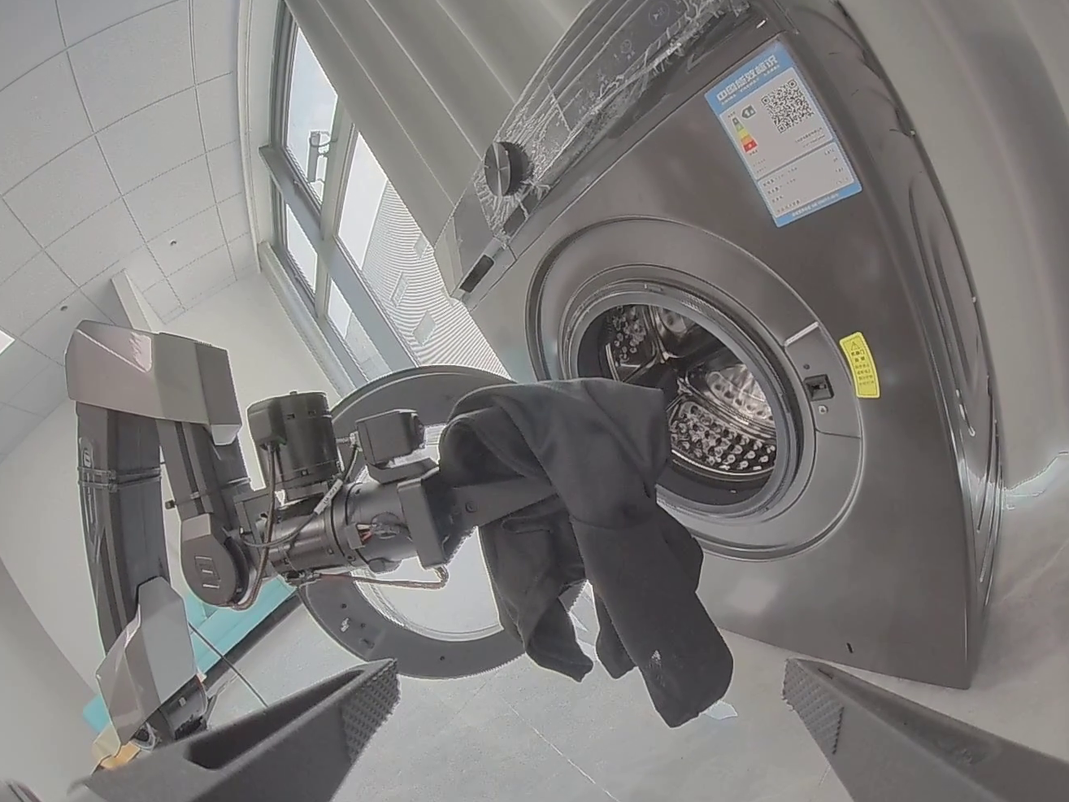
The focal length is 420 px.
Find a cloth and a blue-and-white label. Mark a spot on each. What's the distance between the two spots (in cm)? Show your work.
Cloth: pixel (593, 437), depth ≈ 21.5 cm
Blue-and-white label: pixel (766, 107), depth ≈ 21.8 cm
Difference in the image plane ≈ 24.6 cm
Depth difference = 21.8 - 21.5 = 0.3 cm
Total distance = sqrt(difference in the image plane^2 + depth difference^2) = sqrt(24.6^2 + 0.3^2) = 24.6 cm
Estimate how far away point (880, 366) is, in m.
0.276
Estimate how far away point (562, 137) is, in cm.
32.6
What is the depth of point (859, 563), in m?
0.404
